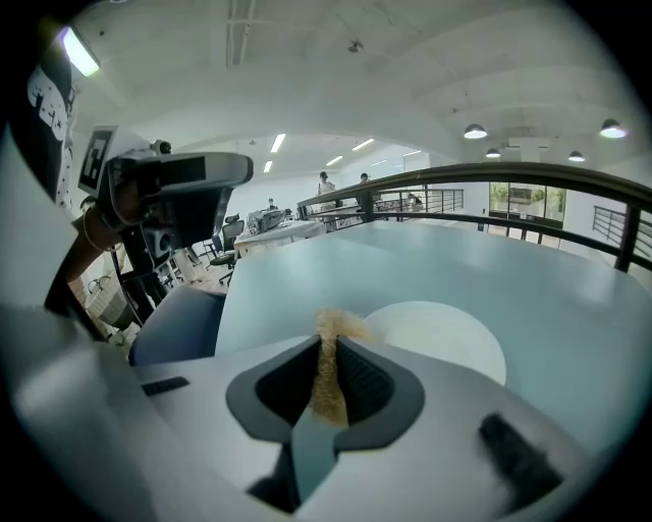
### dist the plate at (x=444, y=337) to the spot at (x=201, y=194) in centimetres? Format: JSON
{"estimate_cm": 29.8}

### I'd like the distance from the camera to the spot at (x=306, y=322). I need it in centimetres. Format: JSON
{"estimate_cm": 21.9}

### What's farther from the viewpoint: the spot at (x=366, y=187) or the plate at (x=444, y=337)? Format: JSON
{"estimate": "spot at (x=366, y=187)"}

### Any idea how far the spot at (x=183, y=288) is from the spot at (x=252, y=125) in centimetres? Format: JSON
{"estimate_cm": 250.5}

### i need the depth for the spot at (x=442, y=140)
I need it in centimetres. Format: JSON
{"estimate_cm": 340.2}

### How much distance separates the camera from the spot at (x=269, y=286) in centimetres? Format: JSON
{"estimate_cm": 34.1}

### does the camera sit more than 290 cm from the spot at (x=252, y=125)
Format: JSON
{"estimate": false}

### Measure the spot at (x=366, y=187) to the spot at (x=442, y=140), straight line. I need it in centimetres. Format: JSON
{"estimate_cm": 524.7}

